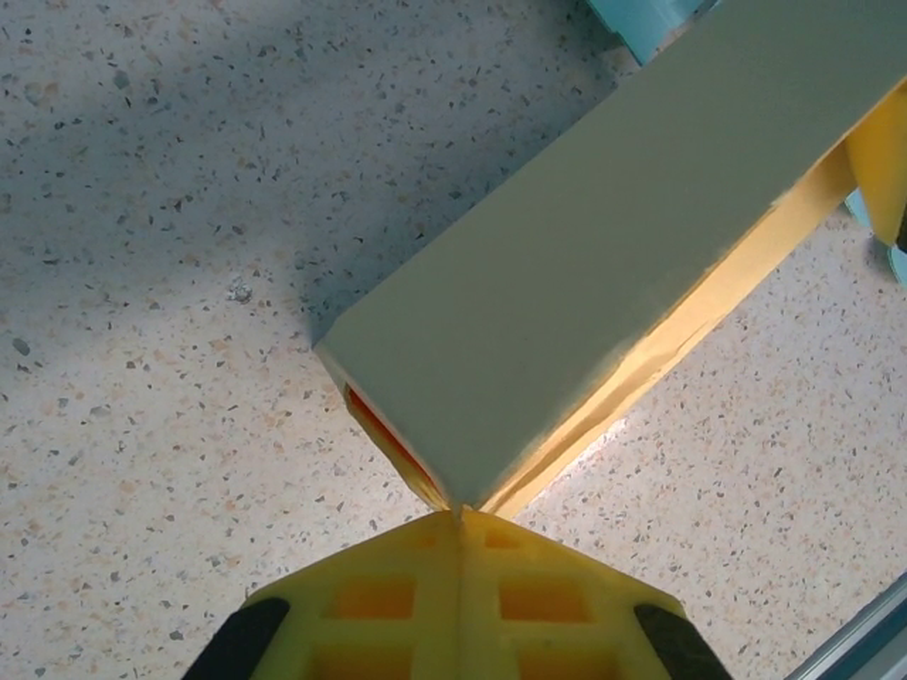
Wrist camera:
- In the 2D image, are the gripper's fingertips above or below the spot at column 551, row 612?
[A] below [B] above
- B
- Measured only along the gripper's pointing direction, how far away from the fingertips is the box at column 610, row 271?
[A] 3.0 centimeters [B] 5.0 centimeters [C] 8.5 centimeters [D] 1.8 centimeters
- A
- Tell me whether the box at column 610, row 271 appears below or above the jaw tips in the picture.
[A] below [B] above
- B
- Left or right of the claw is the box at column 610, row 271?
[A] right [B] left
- A
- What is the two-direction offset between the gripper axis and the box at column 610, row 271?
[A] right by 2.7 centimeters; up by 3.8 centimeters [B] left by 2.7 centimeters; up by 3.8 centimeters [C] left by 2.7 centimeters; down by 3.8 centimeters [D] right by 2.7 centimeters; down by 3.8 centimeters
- A
